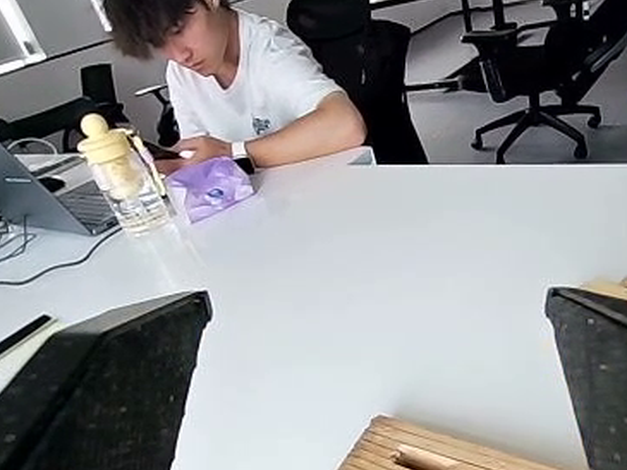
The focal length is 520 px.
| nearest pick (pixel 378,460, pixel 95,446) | Pixel 95,446 |
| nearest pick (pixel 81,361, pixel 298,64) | Pixel 81,361 |
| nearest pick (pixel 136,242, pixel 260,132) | Pixel 136,242 |
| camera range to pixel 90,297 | 27.5 inches |
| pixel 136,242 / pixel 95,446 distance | 31.6 inches |
